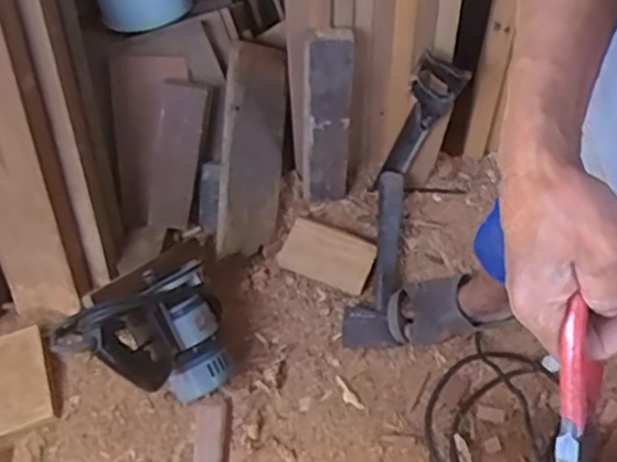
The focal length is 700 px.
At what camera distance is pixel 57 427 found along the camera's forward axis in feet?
3.822

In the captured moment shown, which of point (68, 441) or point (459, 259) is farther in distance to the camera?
point (459, 259)

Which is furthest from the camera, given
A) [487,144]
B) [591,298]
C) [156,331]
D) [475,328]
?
[487,144]

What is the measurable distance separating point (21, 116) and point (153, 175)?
0.888 ft

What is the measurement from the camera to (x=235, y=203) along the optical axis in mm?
1283

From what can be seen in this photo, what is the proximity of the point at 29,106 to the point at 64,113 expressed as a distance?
8.1 cm

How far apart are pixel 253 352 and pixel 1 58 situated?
61.0 cm

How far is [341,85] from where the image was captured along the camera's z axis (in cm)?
119.0

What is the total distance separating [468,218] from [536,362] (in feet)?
0.996

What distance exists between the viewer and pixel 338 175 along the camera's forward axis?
52.42 inches

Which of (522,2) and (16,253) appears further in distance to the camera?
(16,253)

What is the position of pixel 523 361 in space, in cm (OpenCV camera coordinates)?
(39.0, 23.5, 124.5)

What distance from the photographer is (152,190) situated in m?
1.289

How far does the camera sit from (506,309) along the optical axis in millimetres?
1217

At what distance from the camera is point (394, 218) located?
1295 mm

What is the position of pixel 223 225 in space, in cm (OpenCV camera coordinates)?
(-15.0, -1.1, 126.9)

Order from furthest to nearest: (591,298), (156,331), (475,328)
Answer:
1. (475,328)
2. (156,331)
3. (591,298)

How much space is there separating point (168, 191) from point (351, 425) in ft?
1.748

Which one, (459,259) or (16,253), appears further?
(459,259)

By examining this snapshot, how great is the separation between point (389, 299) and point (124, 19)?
72.2cm

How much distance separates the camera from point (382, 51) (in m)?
1.205

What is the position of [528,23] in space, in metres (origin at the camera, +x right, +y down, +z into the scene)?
(0.132, -0.125, 0.403)

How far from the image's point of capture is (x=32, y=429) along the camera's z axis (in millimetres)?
1157
